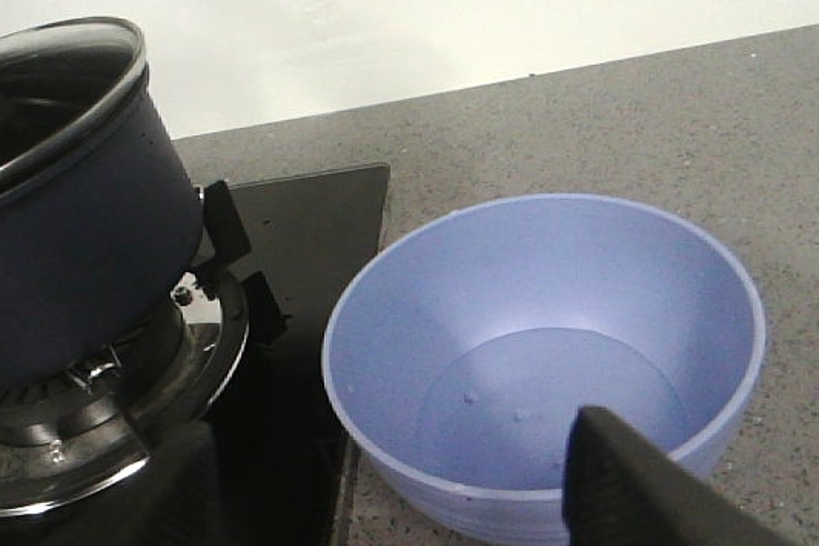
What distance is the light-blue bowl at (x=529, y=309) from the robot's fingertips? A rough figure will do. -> 9 inches
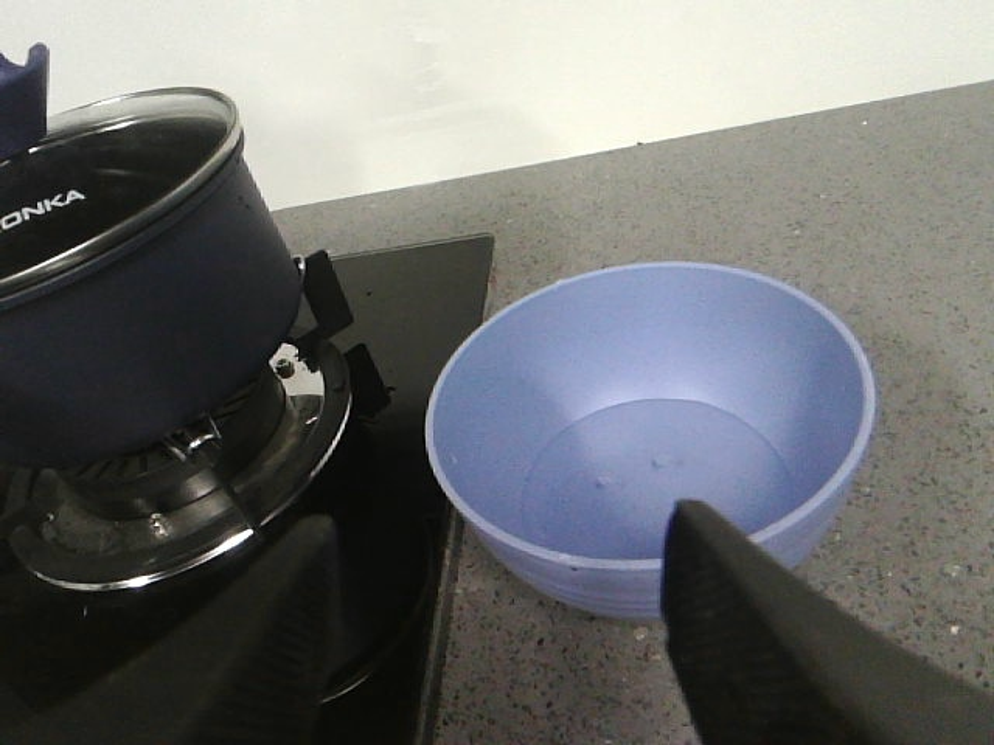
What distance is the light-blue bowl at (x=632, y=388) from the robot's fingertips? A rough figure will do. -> 9 inches
